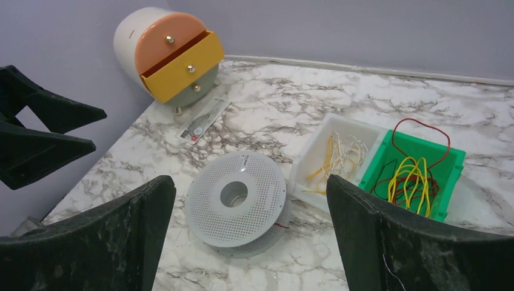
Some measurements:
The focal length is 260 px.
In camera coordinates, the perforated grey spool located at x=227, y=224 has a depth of 45.8 cm.
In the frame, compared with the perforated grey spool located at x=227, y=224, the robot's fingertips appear higher.
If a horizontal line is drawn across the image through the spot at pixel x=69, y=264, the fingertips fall above it.
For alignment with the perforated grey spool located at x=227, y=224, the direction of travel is left.
